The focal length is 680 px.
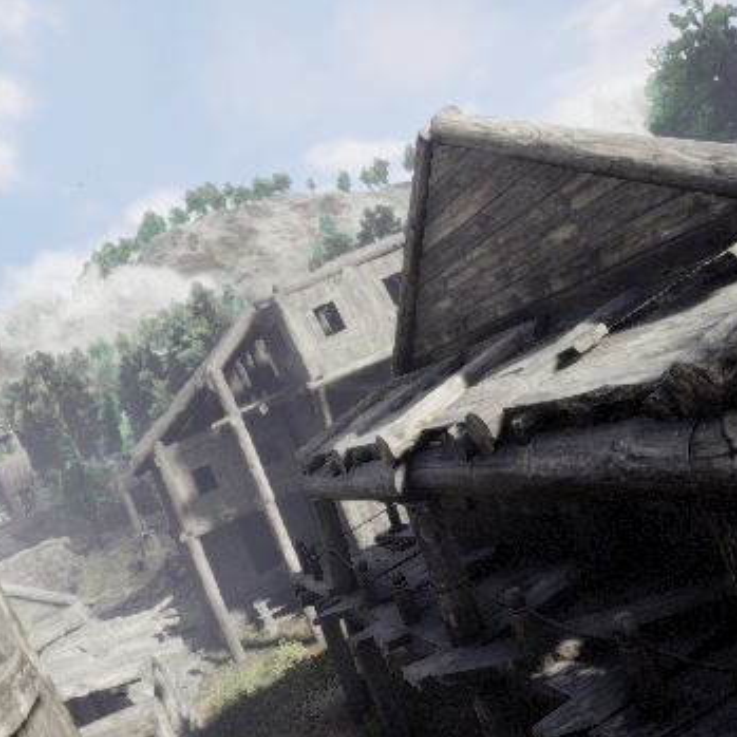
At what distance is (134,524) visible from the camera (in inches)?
1910

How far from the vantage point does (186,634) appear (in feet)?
84.6

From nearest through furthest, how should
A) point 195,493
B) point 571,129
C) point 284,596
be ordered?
point 571,129 < point 195,493 < point 284,596

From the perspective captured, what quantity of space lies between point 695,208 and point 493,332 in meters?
3.79

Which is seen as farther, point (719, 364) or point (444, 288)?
point (444, 288)

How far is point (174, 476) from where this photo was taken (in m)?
22.2

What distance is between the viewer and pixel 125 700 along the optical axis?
1967 cm

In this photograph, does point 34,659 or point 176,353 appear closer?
point 34,659

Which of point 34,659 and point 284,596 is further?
point 284,596

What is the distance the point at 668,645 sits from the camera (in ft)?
21.5

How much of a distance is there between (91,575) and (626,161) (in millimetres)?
40922

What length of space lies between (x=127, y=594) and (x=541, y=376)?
104 feet

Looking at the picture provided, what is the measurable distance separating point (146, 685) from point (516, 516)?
9.15 metres

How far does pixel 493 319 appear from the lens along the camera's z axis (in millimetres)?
10116

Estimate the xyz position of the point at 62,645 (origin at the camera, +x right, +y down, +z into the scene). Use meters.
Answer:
(-7.84, 7.11, 15.94)

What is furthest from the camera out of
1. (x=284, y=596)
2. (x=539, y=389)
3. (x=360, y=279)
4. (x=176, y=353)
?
(x=176, y=353)

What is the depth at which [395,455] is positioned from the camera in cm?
812

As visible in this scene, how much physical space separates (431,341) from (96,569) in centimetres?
3735

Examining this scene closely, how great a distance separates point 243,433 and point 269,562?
9.01m

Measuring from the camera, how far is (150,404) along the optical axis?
7527 centimetres

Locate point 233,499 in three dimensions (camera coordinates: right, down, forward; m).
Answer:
(-4.73, 4.55, 22.69)

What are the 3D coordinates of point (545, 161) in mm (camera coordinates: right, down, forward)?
(1867, -2252, 8001)

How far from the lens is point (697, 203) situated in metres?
6.71
